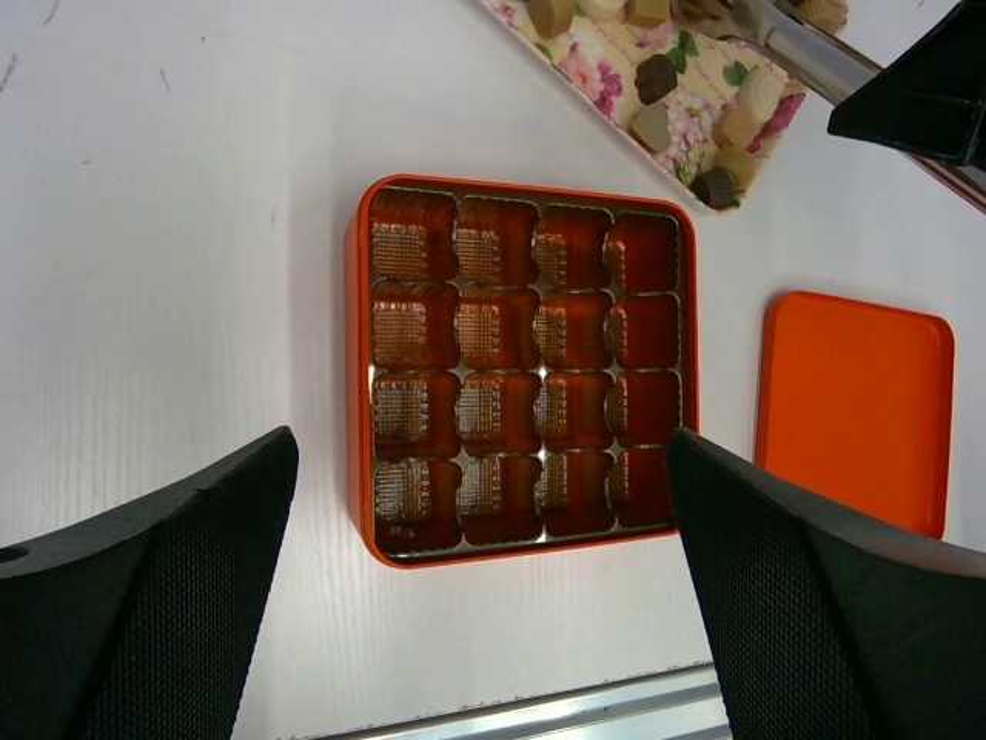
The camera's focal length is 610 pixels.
Prompt: Which side should I shove the orange lid at (x=854, y=424) from, right or left, so it slides out of the frame across the closer side edge?
Response: Left.

Prompt: Dragging the orange lid at (x=854, y=424) to the left in the image: toward the centre or away from the centre?
Response: Toward the centre.

